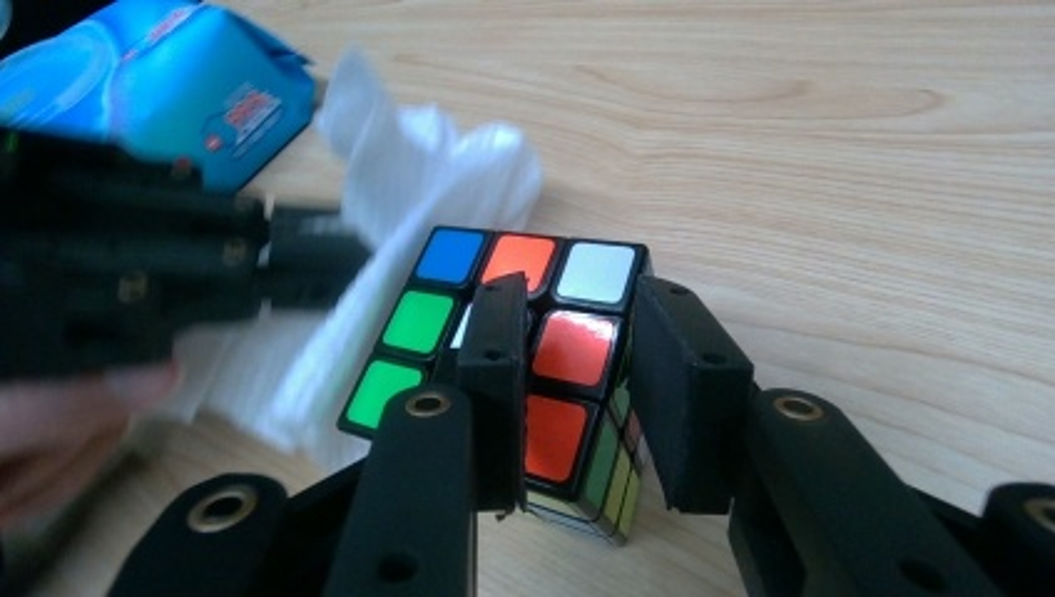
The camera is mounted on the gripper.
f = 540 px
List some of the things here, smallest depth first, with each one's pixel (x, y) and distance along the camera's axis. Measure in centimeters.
1. rubik's cube: [583, 446], 10.0 cm
2. blue wet wipes pack: [160, 80], 23.7 cm

